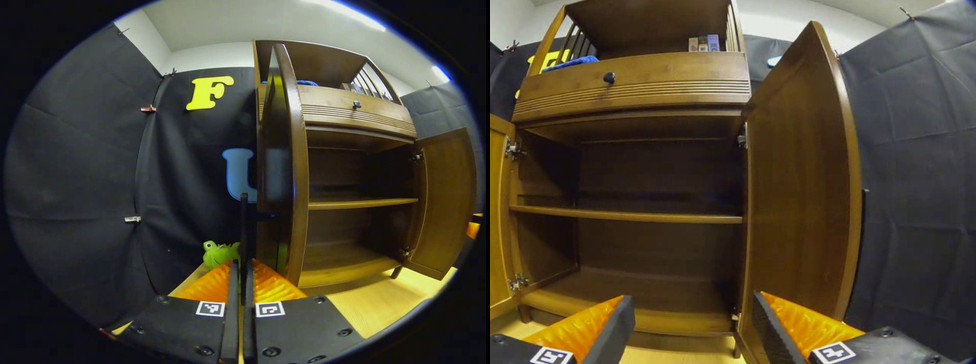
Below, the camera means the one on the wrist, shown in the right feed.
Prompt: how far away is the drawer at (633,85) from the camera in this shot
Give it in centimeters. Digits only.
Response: 44.2

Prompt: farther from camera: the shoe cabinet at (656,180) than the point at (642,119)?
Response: yes

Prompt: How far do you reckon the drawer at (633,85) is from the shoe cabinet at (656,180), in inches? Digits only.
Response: 14.3

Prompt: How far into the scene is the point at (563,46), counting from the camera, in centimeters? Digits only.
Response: 57.5

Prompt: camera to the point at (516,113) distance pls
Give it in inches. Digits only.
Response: 15.9

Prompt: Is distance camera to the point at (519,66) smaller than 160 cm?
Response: yes

